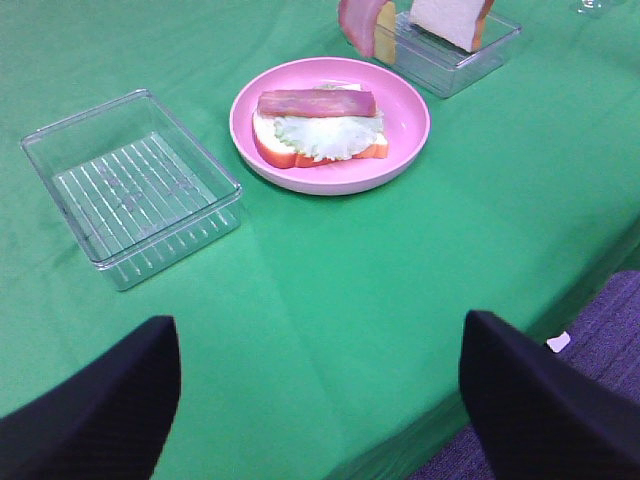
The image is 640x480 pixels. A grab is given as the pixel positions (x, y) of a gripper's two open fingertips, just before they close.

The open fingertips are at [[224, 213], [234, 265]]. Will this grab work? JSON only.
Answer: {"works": false, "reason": "off_balance"}

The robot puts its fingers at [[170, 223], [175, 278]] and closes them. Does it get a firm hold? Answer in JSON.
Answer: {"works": true}

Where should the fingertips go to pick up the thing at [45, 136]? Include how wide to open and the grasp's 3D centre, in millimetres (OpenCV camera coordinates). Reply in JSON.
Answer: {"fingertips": [[163, 155], [189, 125]], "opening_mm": 51, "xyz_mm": [-148, -82, 519]}

